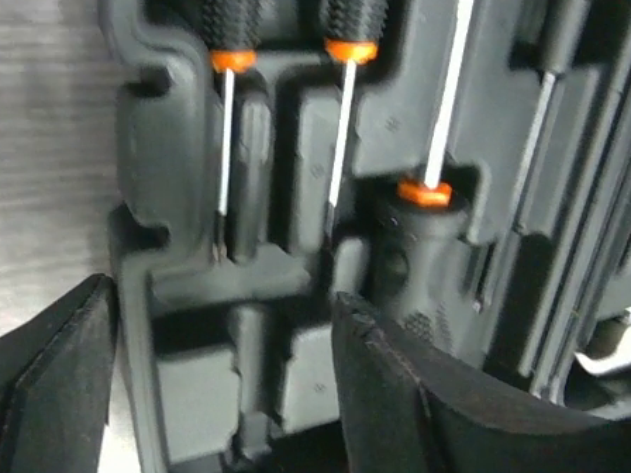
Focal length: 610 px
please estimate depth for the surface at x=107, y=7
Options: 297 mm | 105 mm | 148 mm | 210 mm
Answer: 105 mm
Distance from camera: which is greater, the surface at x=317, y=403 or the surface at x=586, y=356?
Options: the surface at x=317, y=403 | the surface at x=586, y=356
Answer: the surface at x=586, y=356
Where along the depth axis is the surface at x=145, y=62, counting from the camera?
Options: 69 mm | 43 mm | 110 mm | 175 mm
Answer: 110 mm
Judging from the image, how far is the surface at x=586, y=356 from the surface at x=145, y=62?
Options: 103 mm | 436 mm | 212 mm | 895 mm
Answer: 212 mm
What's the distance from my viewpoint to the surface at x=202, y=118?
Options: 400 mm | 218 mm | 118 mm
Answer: 118 mm
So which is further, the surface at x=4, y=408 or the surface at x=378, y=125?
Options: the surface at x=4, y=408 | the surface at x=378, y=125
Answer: the surface at x=378, y=125
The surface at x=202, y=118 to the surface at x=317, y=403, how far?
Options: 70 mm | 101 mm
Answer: 101 mm
